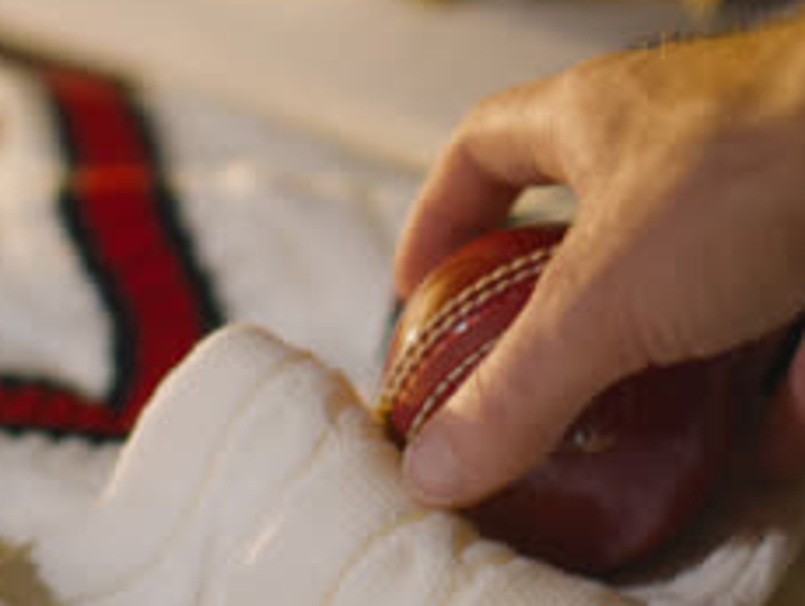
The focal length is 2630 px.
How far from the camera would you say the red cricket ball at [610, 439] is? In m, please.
Approximately 0.51 m.
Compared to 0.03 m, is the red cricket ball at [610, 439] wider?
Yes.
